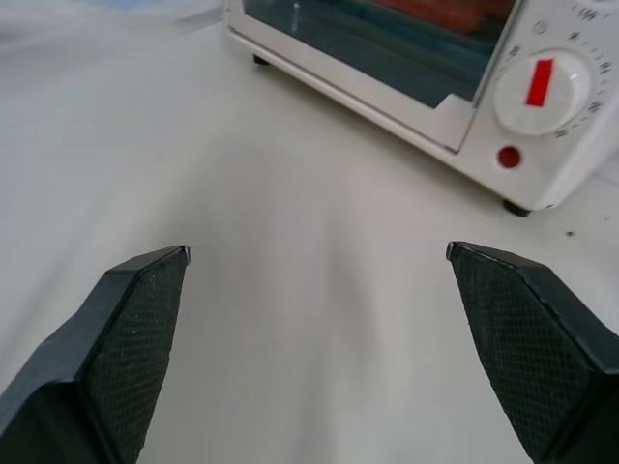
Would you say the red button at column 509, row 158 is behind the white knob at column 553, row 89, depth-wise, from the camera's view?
yes
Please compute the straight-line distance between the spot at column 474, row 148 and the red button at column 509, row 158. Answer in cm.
2.1
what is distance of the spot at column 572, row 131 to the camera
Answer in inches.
7.7
